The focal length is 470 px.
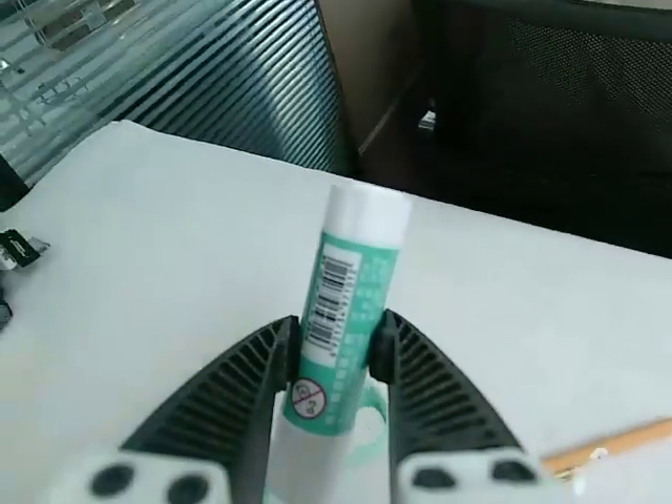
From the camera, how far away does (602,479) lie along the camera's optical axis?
1.132ft

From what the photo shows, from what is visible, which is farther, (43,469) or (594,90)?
(594,90)

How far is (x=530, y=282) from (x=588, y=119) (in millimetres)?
307

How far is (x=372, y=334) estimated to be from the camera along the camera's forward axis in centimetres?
13.7

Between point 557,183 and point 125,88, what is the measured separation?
2.256ft

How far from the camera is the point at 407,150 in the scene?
150.7 centimetres

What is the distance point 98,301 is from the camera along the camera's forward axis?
50.5cm

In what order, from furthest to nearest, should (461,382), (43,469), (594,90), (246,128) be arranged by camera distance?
(246,128)
(594,90)
(43,469)
(461,382)

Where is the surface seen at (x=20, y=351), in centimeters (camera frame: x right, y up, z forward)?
(-32.8, -10.0, 47.7)

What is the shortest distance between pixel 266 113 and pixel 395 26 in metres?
0.492

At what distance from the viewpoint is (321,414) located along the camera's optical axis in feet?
0.450

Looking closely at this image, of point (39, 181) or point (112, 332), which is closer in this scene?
point (112, 332)

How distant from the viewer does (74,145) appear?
708 millimetres

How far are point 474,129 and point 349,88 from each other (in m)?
0.525

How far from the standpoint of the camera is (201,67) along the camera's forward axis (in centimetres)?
87.4

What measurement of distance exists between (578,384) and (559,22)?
12.89 inches

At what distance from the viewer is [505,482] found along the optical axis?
7.4 centimetres

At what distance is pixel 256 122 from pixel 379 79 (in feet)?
1.376

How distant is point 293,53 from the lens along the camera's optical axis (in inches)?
41.85

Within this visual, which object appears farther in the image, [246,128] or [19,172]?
[246,128]

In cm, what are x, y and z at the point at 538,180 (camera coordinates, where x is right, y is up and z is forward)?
(29.0, 10.9, 71.7)

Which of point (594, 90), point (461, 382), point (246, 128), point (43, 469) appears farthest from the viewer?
point (246, 128)

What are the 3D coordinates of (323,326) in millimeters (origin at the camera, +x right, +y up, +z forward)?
(-6, -21, 135)
